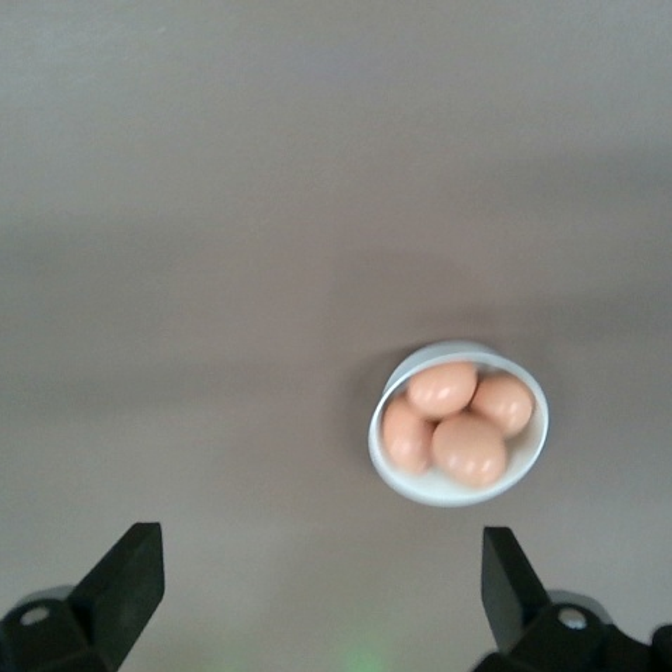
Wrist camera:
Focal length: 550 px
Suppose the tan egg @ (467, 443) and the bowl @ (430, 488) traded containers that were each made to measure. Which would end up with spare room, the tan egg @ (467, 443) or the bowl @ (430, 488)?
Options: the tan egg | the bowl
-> the tan egg
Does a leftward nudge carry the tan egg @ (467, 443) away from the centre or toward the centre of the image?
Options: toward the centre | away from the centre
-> toward the centre
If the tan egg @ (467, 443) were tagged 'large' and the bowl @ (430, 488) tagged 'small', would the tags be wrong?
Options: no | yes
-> yes
